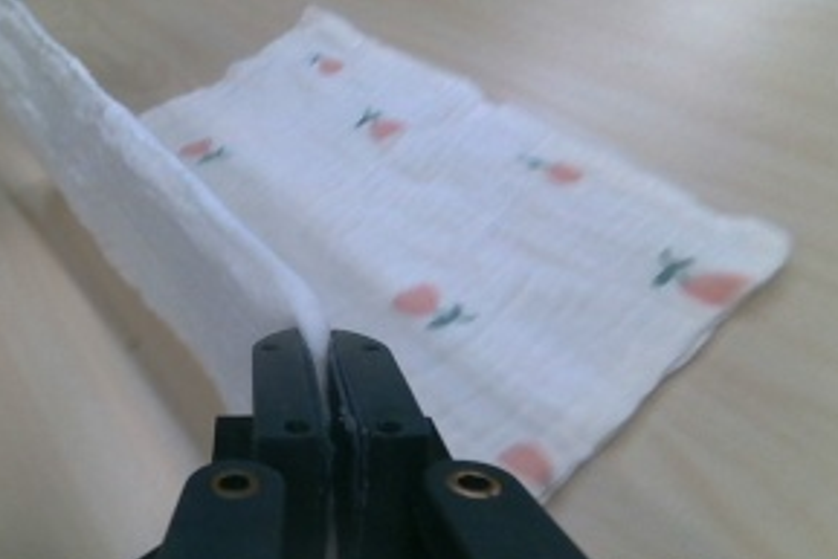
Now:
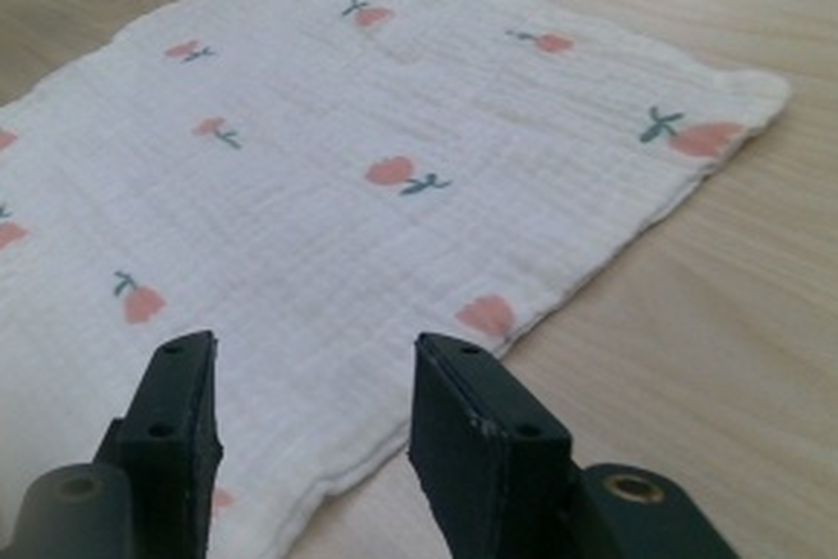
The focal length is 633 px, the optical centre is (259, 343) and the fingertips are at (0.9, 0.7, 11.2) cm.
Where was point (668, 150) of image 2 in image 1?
[682, 297]
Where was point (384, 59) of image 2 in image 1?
[400, 176]
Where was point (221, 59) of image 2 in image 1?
[237, 163]
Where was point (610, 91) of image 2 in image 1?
[622, 229]
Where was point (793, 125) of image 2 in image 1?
[795, 278]
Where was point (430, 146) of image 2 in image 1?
[453, 275]
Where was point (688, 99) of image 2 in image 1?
[697, 245]
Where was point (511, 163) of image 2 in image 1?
[534, 300]
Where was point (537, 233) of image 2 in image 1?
[564, 378]
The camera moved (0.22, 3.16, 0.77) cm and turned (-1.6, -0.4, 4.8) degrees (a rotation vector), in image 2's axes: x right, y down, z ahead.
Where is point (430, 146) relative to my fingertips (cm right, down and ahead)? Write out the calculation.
Same point in image 1: (453, 275)
Lens distortion: small
Without the rotation = (453, 275) rotated by (1.6, 0.4, -4.8) degrees = (451, 241)
Parallax in y = 241 - 146 = 95 px
Pixels from centre = 241 - 343 = -102 px
Depth = (focal length · move down - pixels from centre · move ahead) / parallax = (633 · 3.16 - (-102) · 0.77) / 95 = (2000.28 - (-78.54)) / 95 = 2078.82 / 95 = 21.9 cm
Right of the camera = (x - centre x) · depth / focal length = (430 - 259) · 21.9 / 633 = 5.9 cm
Down from the camera = (y - centre y) · depth / focal length = (146 - 343) · 21.9 / 633 = -6.8 cm
From the fingertips = (right, down, depth) - fingertips = (5.9, -6.8, 21.9) - (0.9, 0.7, 11.2) = (5.0, -7.5, 10.7) cm
Would the fingertips close on that exact spot? no
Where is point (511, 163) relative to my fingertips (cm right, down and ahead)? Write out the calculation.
Same point in image 1: (534, 300)
Lens distortion: small
Without the rotation = (534, 300) rotated by (1.6, 0.4, -4.8) degrees = (535, 259)
Parallax in y = 259 - 163 = 96 px
Pixels from centre = 259 - 343 = -84 px
Depth = (focal length · move down - pixels from centre · move ahead) / parallax = (633 · 3.16 - (-84) · 0.77) / 96 = (2000.28 - (-64.68)) / 96 = 2064.96 / 96 = 21.5 cm
Right of the camera = (x - centre x) · depth / focal length = (511 - 259) · 21.5 / 633 = 8.6 cm
Down from the camera = (y - centre y) · depth / focal length = (163 - 343) · 21.5 / 633 = -6.1 cm
From the fingertips = (right, down, depth) - fingertips = (8.6, -6.1, 21.5) - (0.9, 0.7, 11.2) = (7.7, -6.8, 10.3) cm
Would the fingertips close on that exact spot? no
